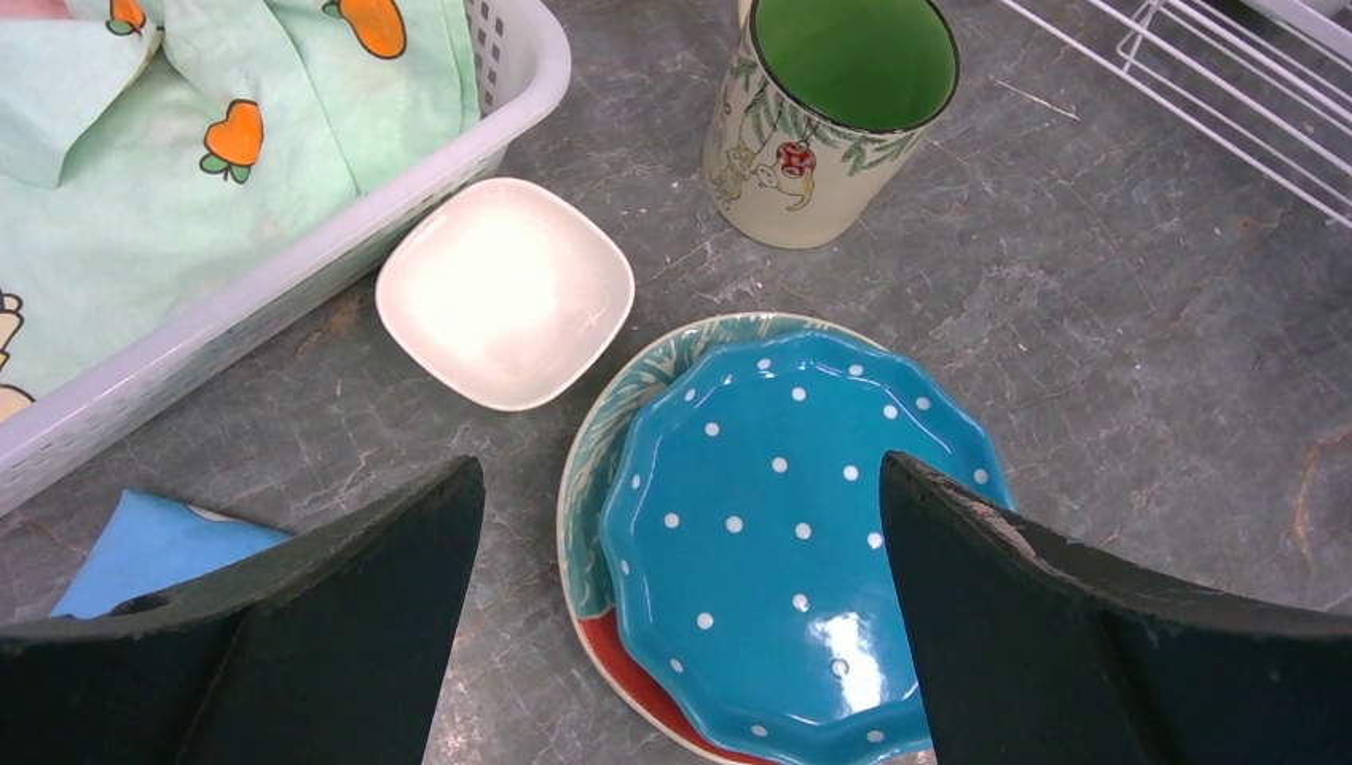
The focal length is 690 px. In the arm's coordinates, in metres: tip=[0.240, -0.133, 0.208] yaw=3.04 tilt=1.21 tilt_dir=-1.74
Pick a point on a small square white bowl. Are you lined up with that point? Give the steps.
Small square white bowl: at (504, 286)
Spot straight below the gripper: (617, 544)
Offset right in the picture ≈ -0.057 m
Offset up in the picture ≈ 0.125 m
Picture right, in the arm's axes = (cos(yaw), sin(yaw)) = (cos(3.04), sin(3.04)) = (-0.995, 0.101)
Picture up, in the arm's axes = (-sin(yaw), cos(yaw)) = (-0.101, -0.995)
Move = offset right × picture right + offset up × picture up = -0.057 × (-0.995, 0.101) + 0.125 × (-0.101, -0.995) = (0.044, -0.130) m
Goal = tip + move = (0.240, -0.133) + (0.044, -0.130) = (0.284, -0.263) m
Length of the move = √(0.044² + (-0.130)²) = 0.137 m
Lined up (within 0.02 m)? 0.137 ≥ 0.02, so no
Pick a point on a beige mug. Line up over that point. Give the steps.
Beige mug: at (837, 88)
Spot straight below the gripper: (617, 544)
Offset right in the picture ≈ 0.116 m
Offset up in the picture ≈ 0.246 m
Picture right, in the arm's axes = (cos(yaw), sin(yaw)) = (cos(3.04), sin(3.04)) = (-0.995, 0.101)
Picture up, in the arm's axes = (-sin(yaw), cos(yaw)) = (-0.101, -0.995)
Move = offset right × picture right + offset up × picture up = 0.116 × (-0.995, 0.101) + 0.246 × (-0.101, -0.995) = (-0.140, -0.233) m
Goal = tip + move = (0.240, -0.133) + (-0.140, -0.233) = (0.100, -0.366) m
Length of the move = √((-0.140)² + (-0.233)²) = 0.272 m
Lined up to begin with (within 0.02 m)? 0.272 ≥ 0.02, so no
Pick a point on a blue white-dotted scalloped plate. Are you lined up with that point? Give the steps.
Blue white-dotted scalloped plate: at (762, 628)
Spot straight below the gripper: (617, 544)
Offset right in the picture ≈ 0.067 m
Offset up in the picture ≈ -0.036 m
Picture right, in the arm's axes = (cos(yaw), sin(yaw)) = (cos(3.04), sin(3.04)) = (-0.995, 0.101)
Picture up, in the arm's axes = (-sin(yaw), cos(yaw)) = (-0.101, -0.995)
Move = offset right × picture right + offset up × picture up = 0.067 × (-0.995, 0.101) + (-0.036) × (-0.101, -0.995) = (-0.063, 0.043) m
Goal = tip + move = (0.240, -0.133) + (-0.063, 0.043) = (0.177, -0.090) m
Length of the move = √((-0.063)² + 0.043²) = 0.076 m
Lined up (within 0.02 m)? 0.076 ≥ 0.02, so no
